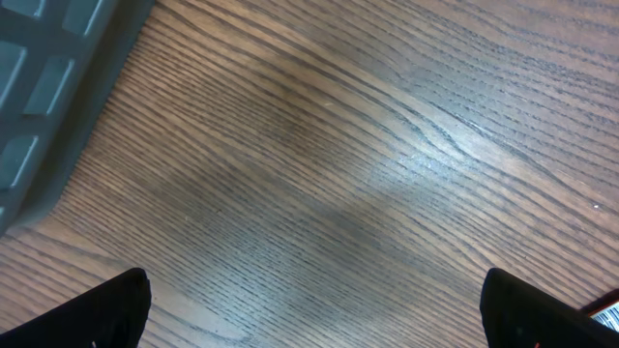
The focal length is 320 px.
Prompt: Please tell me the depth of the spot at 333,46 as seen from the camera. A rough figure will do.
Response: 162 mm

Prompt: Is the spot at 166,317 out past 260 mm from the camera? (yes/no)
Response: no

Prompt: how far away is the spot at 174,31 from the camera in this shot
A rough figure will do.
Response: 169 mm

